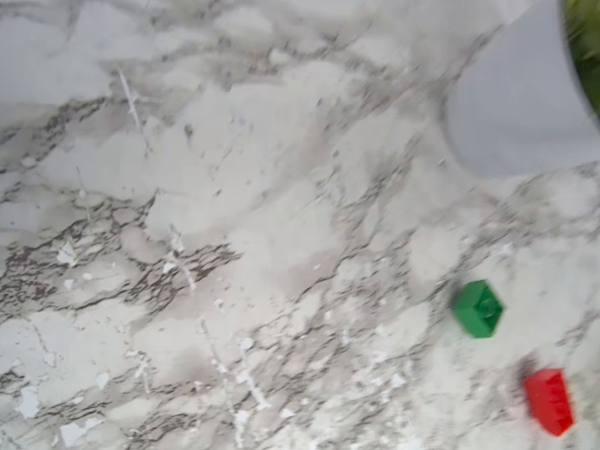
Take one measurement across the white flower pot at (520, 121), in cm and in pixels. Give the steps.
Physical span ~ 11.5 cm
Edges: (445, 129), (576, 75)
Span in pixels = sqrt((576 - 445)**2 + (129 - 75)**2) = 142 px
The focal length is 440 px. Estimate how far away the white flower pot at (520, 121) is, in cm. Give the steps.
Distance = focal length * physical span / span in pixels = 440 * 11.5 / 142 = 35.6 cm
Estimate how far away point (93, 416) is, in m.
0.21
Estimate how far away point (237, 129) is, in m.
0.28
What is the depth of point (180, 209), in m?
0.25
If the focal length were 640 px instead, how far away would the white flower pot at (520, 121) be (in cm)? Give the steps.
Distance = focal length * physical span / span in pixels = 640 * 11.5 / 142 = 51.8 cm
